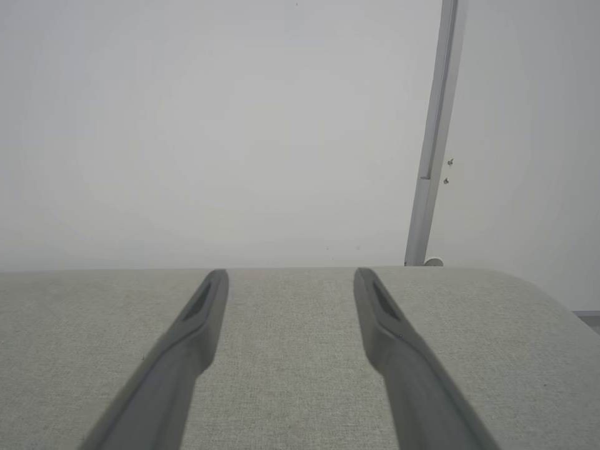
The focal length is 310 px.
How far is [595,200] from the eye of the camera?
69.5 centimetres

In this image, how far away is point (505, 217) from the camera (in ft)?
2.289

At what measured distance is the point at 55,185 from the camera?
1.852 feet

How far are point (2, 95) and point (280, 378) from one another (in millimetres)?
662

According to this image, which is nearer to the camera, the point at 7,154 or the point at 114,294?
the point at 114,294

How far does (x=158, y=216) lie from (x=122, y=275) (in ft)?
0.560

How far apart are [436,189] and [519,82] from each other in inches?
9.51

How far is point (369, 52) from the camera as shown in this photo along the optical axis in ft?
1.720

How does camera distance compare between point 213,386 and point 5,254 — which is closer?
point 213,386

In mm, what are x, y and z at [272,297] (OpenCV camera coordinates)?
(-36, 93, 396)

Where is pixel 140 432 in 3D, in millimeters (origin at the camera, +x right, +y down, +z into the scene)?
(-31, 41, 59)

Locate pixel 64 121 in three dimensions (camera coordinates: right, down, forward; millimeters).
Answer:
(-422, -186, 524)

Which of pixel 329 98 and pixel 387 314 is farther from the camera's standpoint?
pixel 329 98

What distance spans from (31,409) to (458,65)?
752mm

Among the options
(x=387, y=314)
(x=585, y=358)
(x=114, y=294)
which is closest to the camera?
(x=387, y=314)

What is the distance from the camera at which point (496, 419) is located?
0.828 feet

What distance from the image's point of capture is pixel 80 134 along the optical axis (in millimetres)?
534

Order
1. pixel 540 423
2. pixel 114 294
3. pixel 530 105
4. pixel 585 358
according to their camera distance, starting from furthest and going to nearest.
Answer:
1. pixel 530 105
2. pixel 114 294
3. pixel 585 358
4. pixel 540 423

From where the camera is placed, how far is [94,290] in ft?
1.374

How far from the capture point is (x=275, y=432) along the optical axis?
241mm

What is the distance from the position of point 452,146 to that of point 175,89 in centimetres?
53.4

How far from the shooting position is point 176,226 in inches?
24.24

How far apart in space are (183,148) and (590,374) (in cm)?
62.6
